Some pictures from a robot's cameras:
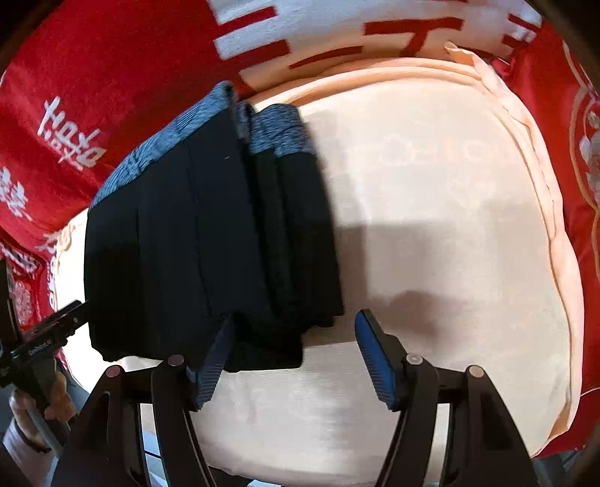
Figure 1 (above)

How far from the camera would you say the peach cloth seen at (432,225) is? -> The camera is 5.1 inches from the peach cloth seen at (432,225).
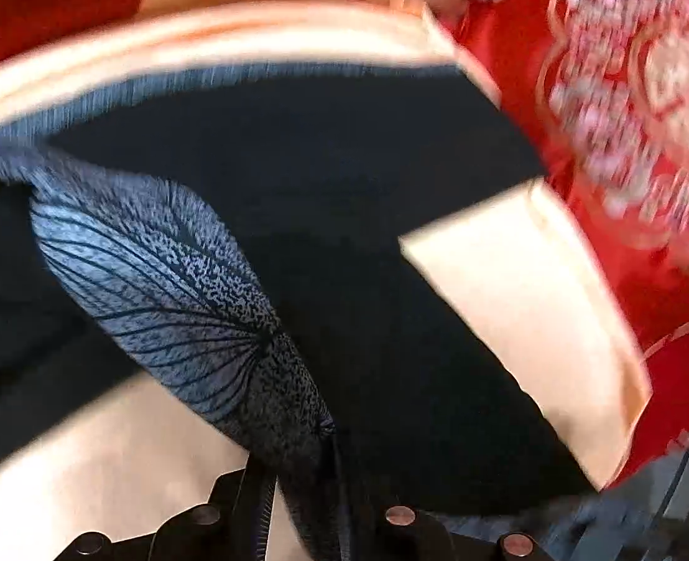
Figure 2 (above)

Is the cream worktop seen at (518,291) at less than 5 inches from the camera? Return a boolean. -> false
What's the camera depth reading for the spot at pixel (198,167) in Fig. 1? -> Estimated at 5.5 inches.
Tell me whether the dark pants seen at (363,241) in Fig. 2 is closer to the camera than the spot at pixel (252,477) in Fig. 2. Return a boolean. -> false
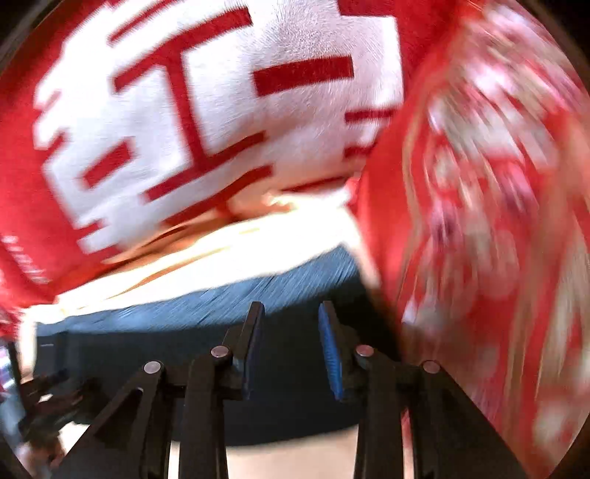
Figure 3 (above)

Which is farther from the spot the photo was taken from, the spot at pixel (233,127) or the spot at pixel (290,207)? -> The spot at pixel (290,207) is deeper.
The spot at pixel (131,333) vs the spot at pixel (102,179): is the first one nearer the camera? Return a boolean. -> false
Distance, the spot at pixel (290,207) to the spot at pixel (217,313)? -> Just about 5.3 inches.
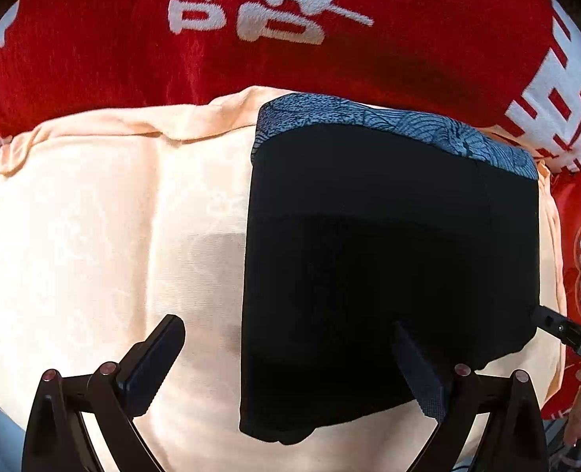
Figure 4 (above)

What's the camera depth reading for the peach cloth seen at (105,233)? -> The camera is 6.9 inches from the peach cloth seen at (105,233).
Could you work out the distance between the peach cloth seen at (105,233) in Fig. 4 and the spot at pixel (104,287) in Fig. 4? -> It comes to 2.0 inches.
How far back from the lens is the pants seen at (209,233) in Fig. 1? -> Somewhere near 5.5 inches.
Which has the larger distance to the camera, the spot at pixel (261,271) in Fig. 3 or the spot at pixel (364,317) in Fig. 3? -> The spot at pixel (261,271) in Fig. 3 is the more distant one.
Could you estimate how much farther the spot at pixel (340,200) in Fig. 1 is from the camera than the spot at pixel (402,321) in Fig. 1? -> 0.8 inches, approximately.
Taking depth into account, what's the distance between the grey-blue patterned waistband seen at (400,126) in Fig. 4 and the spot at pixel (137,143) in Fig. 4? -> Straight line: 10.0 inches.
